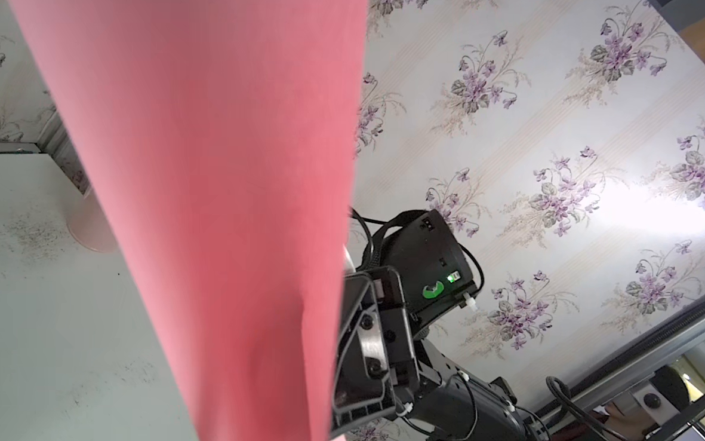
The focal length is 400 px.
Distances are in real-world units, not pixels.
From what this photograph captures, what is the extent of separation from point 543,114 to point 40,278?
0.85 metres

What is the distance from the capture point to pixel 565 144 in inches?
27.50

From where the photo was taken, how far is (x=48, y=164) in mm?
778

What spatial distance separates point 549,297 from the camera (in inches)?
28.80

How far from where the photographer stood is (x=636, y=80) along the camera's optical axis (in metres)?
0.67

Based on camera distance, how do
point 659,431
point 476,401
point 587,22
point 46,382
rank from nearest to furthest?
point 476,401
point 46,382
point 659,431
point 587,22

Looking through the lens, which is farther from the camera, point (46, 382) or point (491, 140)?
point (491, 140)

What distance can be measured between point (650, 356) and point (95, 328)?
0.91 m

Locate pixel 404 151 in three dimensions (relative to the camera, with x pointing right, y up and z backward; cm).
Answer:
(9.3, 11.6, -74.9)

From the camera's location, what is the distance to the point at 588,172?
0.70m

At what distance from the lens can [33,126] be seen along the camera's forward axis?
786mm

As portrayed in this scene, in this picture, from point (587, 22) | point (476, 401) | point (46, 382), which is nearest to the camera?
point (476, 401)

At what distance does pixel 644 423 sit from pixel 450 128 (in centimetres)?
57.2

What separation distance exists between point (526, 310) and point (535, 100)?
0.34 m

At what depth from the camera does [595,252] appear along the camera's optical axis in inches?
27.89

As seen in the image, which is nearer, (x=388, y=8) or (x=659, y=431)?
(x=659, y=431)

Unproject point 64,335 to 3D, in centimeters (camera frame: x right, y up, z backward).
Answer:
(-43.0, -16.1, -57.3)

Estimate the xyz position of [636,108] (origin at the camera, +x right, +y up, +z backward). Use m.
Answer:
(0.450, 0.165, -0.671)

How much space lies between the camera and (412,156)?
2.454 ft

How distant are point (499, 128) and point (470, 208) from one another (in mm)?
137

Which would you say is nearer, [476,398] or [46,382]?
[476,398]

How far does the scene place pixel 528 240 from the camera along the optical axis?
0.73 meters

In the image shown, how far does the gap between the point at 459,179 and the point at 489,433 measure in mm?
432
